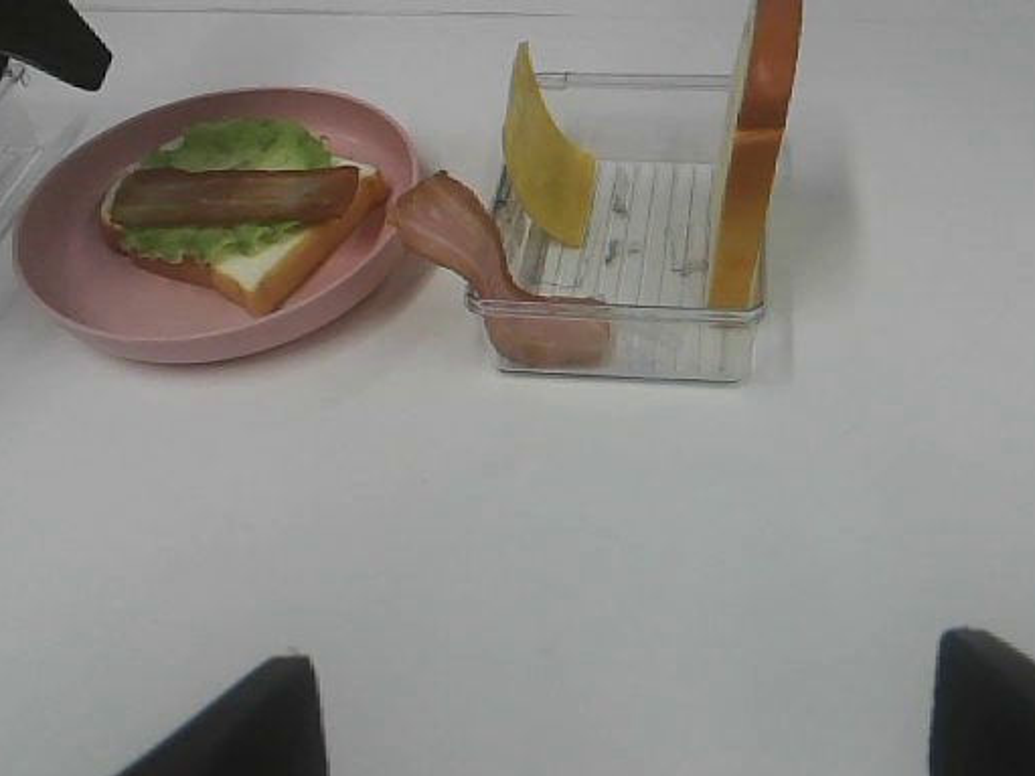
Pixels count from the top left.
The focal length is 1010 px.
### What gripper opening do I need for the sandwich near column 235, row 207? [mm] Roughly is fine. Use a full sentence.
The sandwich near column 235, row 207 is approximately 111 millimeters in width.

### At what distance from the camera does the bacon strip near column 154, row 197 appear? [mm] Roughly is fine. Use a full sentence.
In camera coordinates, the bacon strip near column 154, row 197 has a depth of 526 millimeters.

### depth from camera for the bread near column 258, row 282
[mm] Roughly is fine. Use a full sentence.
The bread near column 258, row 282 lies at roughly 493 millimeters from the camera.

